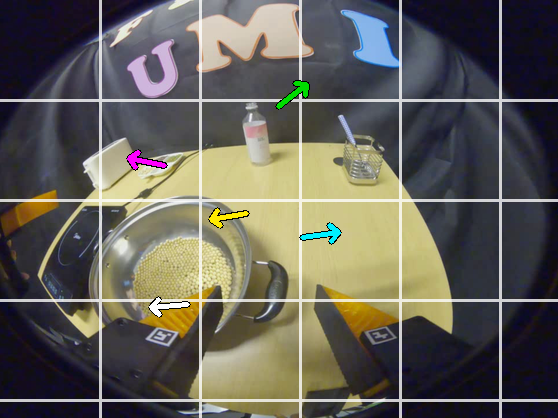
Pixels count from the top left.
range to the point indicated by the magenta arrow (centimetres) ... 57
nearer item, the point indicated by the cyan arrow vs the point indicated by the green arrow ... point indicated by the cyan arrow
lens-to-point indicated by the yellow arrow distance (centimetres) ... 28
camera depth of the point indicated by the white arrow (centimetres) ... 20
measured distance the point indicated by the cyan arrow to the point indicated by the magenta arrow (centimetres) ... 82
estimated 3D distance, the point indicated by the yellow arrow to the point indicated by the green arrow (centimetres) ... 53
